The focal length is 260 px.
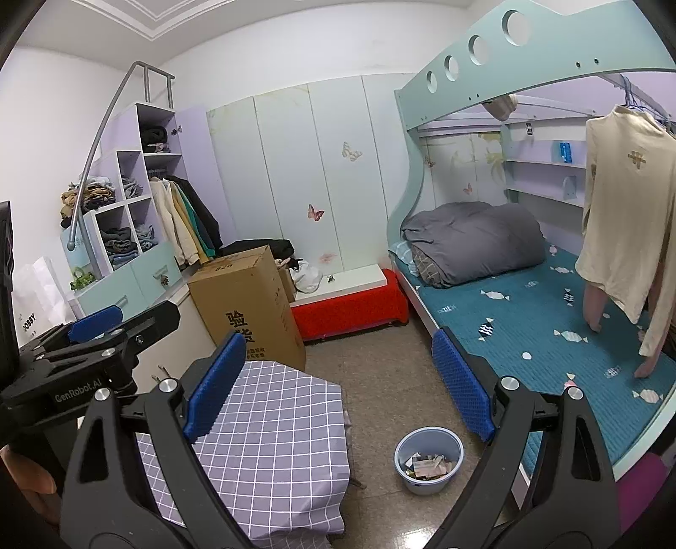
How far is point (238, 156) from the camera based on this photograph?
5.570ft

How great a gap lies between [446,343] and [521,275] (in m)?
1.56

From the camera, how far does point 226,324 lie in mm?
1330

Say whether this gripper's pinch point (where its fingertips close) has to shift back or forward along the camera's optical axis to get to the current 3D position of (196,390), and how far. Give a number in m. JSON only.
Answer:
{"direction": "back", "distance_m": 0.065}

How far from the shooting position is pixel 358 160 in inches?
69.70

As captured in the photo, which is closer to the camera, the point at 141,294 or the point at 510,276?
the point at 141,294

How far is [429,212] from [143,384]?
196.3 centimetres

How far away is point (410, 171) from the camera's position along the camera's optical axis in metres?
1.79

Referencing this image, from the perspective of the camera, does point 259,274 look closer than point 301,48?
Yes

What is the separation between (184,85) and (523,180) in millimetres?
2827

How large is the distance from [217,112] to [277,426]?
78.38 inches

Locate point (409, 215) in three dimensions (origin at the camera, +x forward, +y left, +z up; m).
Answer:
(1.901, -0.522, 0.340)

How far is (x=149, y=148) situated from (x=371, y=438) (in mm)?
2152

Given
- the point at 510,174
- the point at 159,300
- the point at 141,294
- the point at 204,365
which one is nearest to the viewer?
the point at 204,365

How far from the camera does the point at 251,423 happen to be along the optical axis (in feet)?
1.64

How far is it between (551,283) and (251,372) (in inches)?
59.20

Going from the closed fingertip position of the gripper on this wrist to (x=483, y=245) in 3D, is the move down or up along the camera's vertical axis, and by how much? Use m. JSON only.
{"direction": "up", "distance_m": 0.116}

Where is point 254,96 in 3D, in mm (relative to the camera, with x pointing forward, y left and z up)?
(1556, 622, 1190)

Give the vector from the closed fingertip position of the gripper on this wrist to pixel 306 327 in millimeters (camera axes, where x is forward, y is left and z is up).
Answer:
(1629, 238, -430)

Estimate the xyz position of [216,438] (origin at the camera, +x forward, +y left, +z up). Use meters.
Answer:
(0.453, 0.290, -0.418)

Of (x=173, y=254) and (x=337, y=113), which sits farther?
(x=337, y=113)

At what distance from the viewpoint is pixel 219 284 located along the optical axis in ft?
4.04

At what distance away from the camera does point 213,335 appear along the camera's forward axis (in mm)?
1356

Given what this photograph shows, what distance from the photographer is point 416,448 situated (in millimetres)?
802

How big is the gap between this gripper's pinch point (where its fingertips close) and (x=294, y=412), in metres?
0.51

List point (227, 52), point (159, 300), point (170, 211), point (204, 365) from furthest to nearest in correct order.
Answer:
point (227, 52) → point (170, 211) → point (159, 300) → point (204, 365)

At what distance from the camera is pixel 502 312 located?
104.2cm
